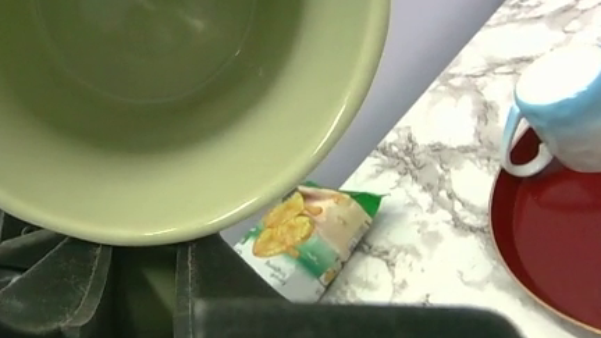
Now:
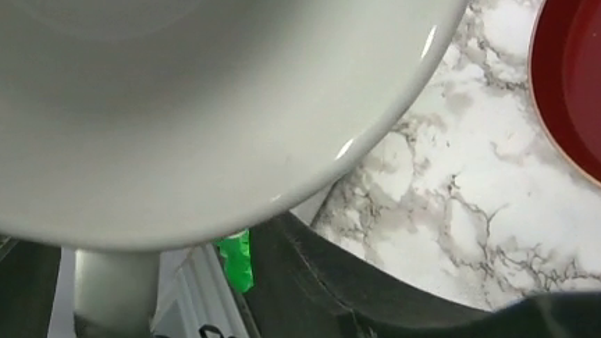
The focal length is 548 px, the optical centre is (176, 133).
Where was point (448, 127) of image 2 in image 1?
[423, 256]
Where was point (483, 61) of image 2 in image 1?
[451, 208]
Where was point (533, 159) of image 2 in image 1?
[491, 286]
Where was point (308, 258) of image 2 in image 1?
on the gripper
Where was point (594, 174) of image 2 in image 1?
[539, 296]
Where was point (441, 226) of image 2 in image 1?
hidden
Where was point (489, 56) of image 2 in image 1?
[455, 205]
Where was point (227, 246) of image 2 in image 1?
out of view
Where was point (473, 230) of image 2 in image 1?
out of view
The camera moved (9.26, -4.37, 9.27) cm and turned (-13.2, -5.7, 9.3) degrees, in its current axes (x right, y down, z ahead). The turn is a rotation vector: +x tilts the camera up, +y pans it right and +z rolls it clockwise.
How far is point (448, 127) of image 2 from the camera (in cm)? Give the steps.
Match in image 1: (423, 256)
Lens distortion: small
With the camera's turn undone = (423, 256) rotated by (13.2, 5.7, -9.3) degrees = (494, 84)
Parallax in x = 494 - 448 = 46 px
Pixels from centre = 494 - 176 = 318 px
Depth = (focal length * move right - pixels from centre * move ahead) / parallax = (548 * 9.26 - 318 * 9.27) / 46 = (5074.48 - 2947.86) / 46 = 2126.62 / 46 = 46.2 cm
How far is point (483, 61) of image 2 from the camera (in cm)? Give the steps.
Match in image 1: (451, 208)
Lens distortion: small
With the camera's turn undone = (451, 208) rotated by (13.2, 5.7, -9.3) degrees = (523, 29)
Parallax in x = 523 - 483 = 40 px
Pixels from centre = 523 - 176 = 347 px
Depth = (focal length * move right - pixels from centre * move ahead) / parallax = (548 * 9.26 - 347 * 9.27) / 40 = (5074.48 - 3216.69) / 40 = 1857.79 / 40 = 46.4 cm
